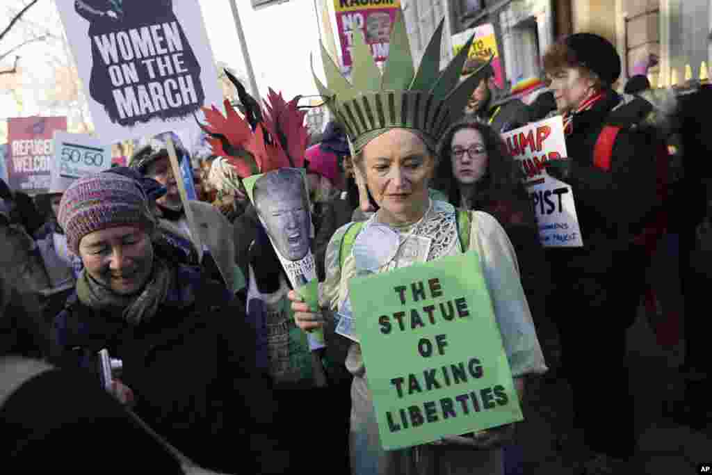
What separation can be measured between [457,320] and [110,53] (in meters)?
3.01

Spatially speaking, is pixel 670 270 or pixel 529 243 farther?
pixel 670 270

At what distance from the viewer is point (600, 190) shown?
2748 mm

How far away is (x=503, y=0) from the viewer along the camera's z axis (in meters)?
14.1

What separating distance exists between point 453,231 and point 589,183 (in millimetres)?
1319

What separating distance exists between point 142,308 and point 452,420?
104cm

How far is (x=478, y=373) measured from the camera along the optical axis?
1558mm

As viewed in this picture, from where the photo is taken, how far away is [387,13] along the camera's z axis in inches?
303

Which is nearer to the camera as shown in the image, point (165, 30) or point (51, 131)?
point (165, 30)

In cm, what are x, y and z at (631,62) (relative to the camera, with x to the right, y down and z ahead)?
(480, -305, 962)

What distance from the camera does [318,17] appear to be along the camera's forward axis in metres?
10.5

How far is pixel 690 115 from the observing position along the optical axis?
2973mm

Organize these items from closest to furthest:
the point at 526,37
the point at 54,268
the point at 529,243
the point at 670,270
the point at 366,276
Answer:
the point at 366,276 < the point at 529,243 < the point at 670,270 < the point at 54,268 < the point at 526,37

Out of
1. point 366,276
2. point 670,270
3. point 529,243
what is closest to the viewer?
point 366,276

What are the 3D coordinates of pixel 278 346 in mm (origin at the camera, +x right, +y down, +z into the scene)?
(-323, 455, 2305)

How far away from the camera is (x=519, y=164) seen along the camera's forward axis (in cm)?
298

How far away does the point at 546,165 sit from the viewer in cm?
283

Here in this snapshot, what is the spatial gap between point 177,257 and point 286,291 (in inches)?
19.3

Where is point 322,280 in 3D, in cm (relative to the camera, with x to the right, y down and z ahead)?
(-15, 20, 254)

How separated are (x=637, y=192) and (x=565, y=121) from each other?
23.1 inches

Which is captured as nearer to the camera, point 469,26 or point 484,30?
point 484,30

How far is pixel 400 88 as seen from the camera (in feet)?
5.70

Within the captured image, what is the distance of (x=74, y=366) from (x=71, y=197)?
1.13 m
